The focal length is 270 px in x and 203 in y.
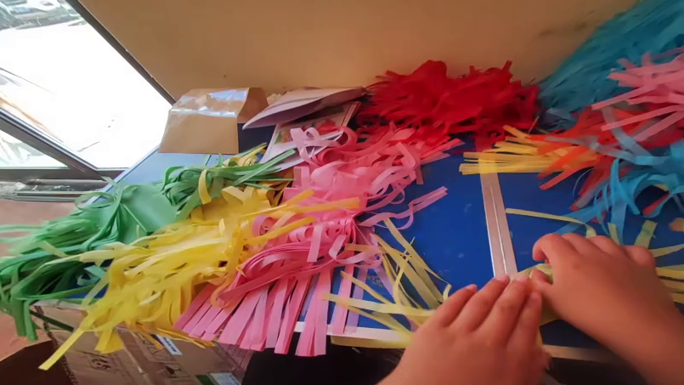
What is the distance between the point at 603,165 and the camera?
10.53 inches

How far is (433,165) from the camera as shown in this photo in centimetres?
37.9

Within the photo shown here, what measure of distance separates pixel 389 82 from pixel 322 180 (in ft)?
1.245

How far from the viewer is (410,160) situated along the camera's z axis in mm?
376

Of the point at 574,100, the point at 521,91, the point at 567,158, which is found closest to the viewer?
the point at 567,158

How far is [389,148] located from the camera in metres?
0.392

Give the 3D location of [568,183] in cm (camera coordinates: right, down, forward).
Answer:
(27.0, -1.6, 28.5)

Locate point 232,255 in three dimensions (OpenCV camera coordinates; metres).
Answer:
(-0.108, 0.085, 0.287)

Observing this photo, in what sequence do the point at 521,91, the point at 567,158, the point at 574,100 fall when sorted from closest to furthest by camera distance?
the point at 567,158
the point at 574,100
the point at 521,91

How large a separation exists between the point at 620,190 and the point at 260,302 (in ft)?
1.314

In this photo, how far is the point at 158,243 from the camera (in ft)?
1.192

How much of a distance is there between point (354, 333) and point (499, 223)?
0.211m

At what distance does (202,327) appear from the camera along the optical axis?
26.5 centimetres

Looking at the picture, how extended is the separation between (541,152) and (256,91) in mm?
504

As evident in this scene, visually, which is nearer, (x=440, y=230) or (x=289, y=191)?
(x=440, y=230)

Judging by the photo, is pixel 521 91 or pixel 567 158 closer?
pixel 567 158

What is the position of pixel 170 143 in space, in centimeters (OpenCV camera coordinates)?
(-30.5, -11.3, 57.0)

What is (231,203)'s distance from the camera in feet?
1.304

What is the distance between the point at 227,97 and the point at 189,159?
0.526 ft

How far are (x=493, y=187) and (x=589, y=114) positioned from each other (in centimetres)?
18.1

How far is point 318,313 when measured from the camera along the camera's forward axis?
0.243 m

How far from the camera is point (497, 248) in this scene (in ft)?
0.823
